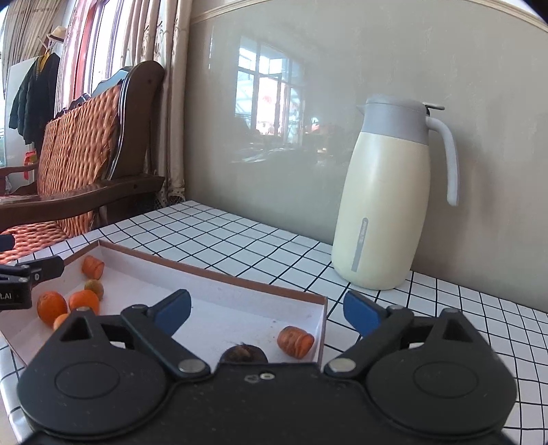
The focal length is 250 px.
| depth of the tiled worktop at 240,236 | 49.0 centimeters. |
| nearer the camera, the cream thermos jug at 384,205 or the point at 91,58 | The cream thermos jug at 384,205. |
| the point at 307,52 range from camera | 42.5 centimeters. |
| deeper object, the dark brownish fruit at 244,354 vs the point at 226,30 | The point at 226,30. |
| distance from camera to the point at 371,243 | 32.4 centimeters. |
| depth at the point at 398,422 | 3.5 centimeters. |
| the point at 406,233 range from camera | 31.2 centimeters. |
